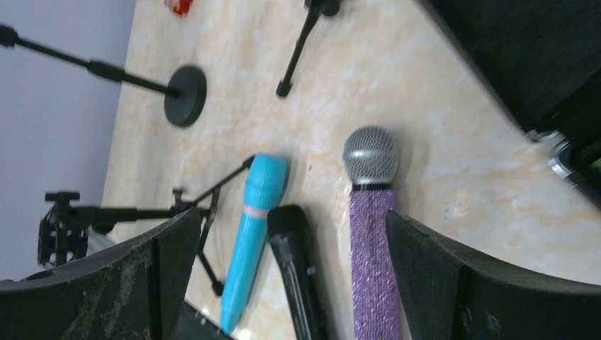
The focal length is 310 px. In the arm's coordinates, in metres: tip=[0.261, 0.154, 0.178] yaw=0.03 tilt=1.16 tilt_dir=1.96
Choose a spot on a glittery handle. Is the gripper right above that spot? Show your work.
Glittery handle: at (376, 307)
Where the gripper would land: (410, 218)
Offset right in the image ≈ -0.021 m
Offset up in the image ≈ -0.074 m
Image right, in the arm's axes = (cos(yaw), sin(yaw)) = (cos(0.03), sin(0.03)) = (1.000, 0.030)
Image up, in the arm's axes = (-sin(yaw), cos(yaw)) = (-0.030, 1.000)
Move = offset right × image right + offset up × image up = -0.021 × (1.000, 0.030) + (-0.074) × (-0.030, 1.000) = (-0.019, -0.075) m
New position = tip + move = (0.261, 0.154) + (-0.019, -0.075) = (0.242, 0.079) m
Distance to move = √((-0.019)² + (-0.075)²) = 0.077 m
Lined up (within 0.02 m)? 0.077 ≥ 0.02, so no
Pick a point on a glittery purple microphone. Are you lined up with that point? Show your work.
Glittery purple microphone: at (370, 157)
Where the gripper would land: (410, 218)
Offset right in the image ≈ -0.016 m
Offset up in the image ≈ 0.051 m
Image right, in the arm's axes = (cos(yaw), sin(yaw)) = (cos(0.03), sin(0.03)) = (1.000, 0.030)
Image up, in the arm's axes = (-sin(yaw), cos(yaw)) = (-0.030, 1.000)
Move = offset right × image right + offset up × image up = -0.016 × (1.000, 0.030) + 0.051 × (-0.030, 1.000) = (-0.018, 0.051) m
New position = tip + move = (0.261, 0.154) + (-0.018, 0.051) = (0.243, 0.205) m
Distance to move = √((-0.018)² + 0.051²) = 0.054 m
Lined up (within 0.02 m)? 0.054 ≥ 0.02, so no
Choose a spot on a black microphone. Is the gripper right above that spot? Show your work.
Black microphone: at (286, 219)
Where the gripper would land: (410, 218)
Offset right in the image ≈ -0.116 m
Offset up in the image ≈ -0.001 m
Image right, in the arm's axes = (cos(yaw), sin(yaw)) = (cos(0.03), sin(0.03)) = (1.000, 0.030)
Image up, in the arm's axes = (-sin(yaw), cos(yaw)) = (-0.030, 1.000)
Move = offset right × image right + offset up × image up = -0.116 × (1.000, 0.030) + (-0.001) × (-0.030, 1.000) = (-0.116, -0.004) m
New position = tip + move = (0.261, 0.154) + (-0.116, -0.004) = (0.145, 0.150) m
Distance to move = √((-0.116)² + (-0.004)²) = 0.116 m
Lined up (within 0.02 m)? 0.116 ≥ 0.02, so no
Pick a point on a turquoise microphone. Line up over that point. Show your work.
Turquoise microphone: at (266, 180)
Where the gripper would land: (410, 218)
Offset right in the image ≈ -0.147 m
Offset up in the image ≈ 0.042 m
Image right, in the arm's axes = (cos(yaw), sin(yaw)) = (cos(0.03), sin(0.03)) = (1.000, 0.030)
Image up, in the arm's axes = (-sin(yaw), cos(yaw)) = (-0.030, 1.000)
Move = offset right × image right + offset up × image up = -0.147 × (1.000, 0.030) + 0.042 × (-0.030, 1.000) = (-0.148, 0.038) m
New position = tip + move = (0.261, 0.154) + (-0.148, 0.038) = (0.113, 0.192) m
Distance to move = √((-0.148)² + 0.038²) = 0.153 m
Lined up before moving (within 0.02 m)? 0.153 ≥ 0.02, so no
